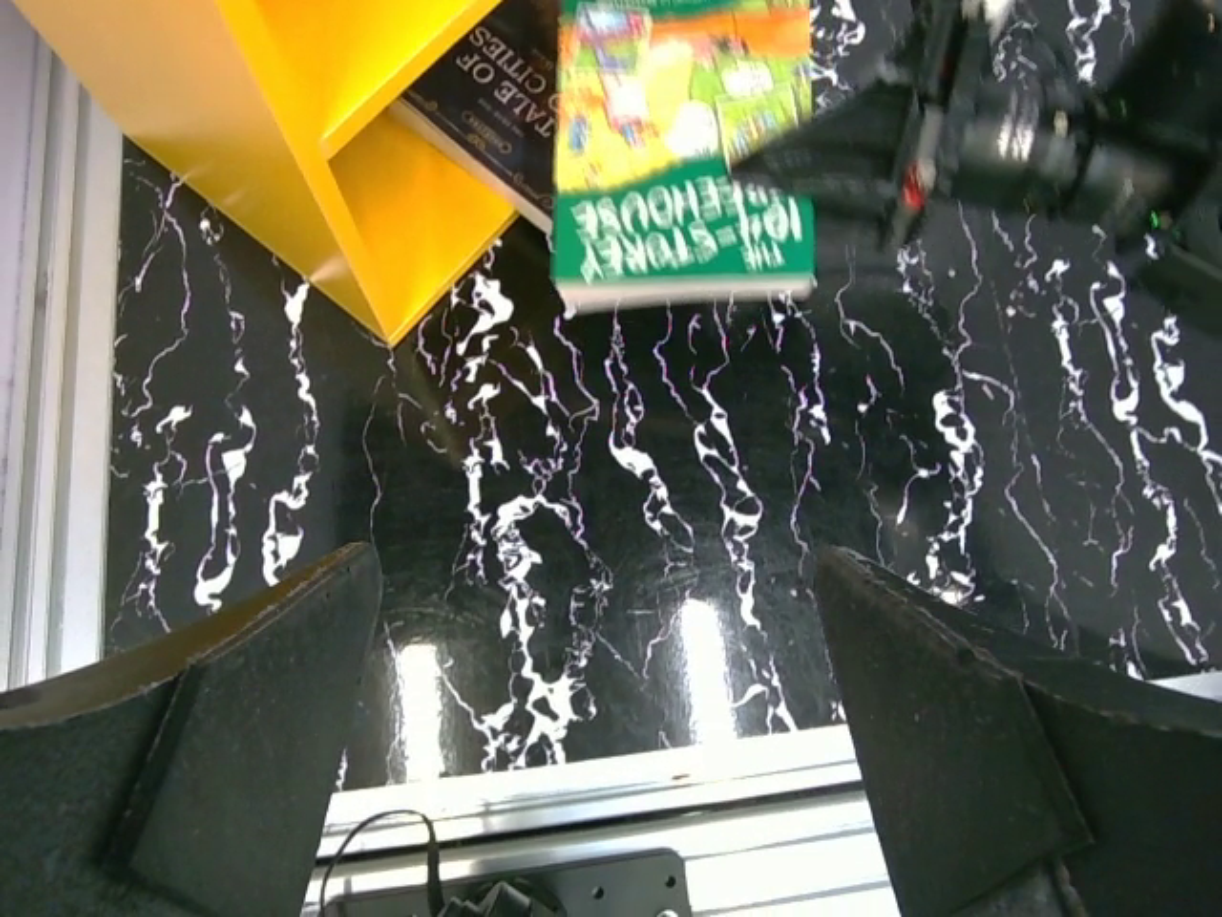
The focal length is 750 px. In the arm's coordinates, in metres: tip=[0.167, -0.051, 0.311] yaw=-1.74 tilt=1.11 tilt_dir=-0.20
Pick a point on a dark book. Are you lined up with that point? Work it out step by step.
Dark book: pixel (478, 77)
Spot straight below the gripper: (569, 621)
Error right in the image: about -0.070 m
Error up in the image: about 0.343 m
Image right, in the arm's axes = (cos(yaw), sin(yaw)) = (cos(-1.74), sin(-1.74)) = (-0.168, -0.986)
Image up, in the arm's axes = (-sin(yaw), cos(yaw)) = (0.986, -0.168)
Move = error right * image right + error up * image up = -0.070 * (-0.168, -0.986) + 0.343 * (0.986, -0.168) = (0.350, 0.011) m
New position = tip + move = (0.167, -0.051) + (0.350, 0.011) = (0.517, -0.040) m
Length of the move = sqrt(0.350^2 + 0.011^2) = 0.350 m
Lined up (within 0.02 m)? 0.350 >= 0.02, so no
